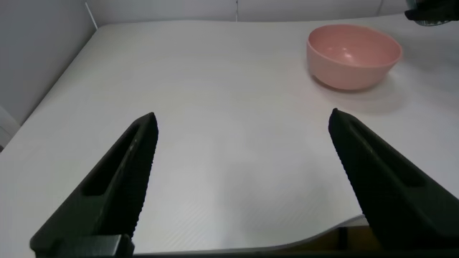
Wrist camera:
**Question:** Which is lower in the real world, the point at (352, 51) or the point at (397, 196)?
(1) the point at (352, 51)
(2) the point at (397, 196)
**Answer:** 1

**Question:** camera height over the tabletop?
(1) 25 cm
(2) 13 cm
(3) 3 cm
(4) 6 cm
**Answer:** 1

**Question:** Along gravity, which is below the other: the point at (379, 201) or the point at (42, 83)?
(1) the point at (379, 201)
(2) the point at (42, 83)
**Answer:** 2

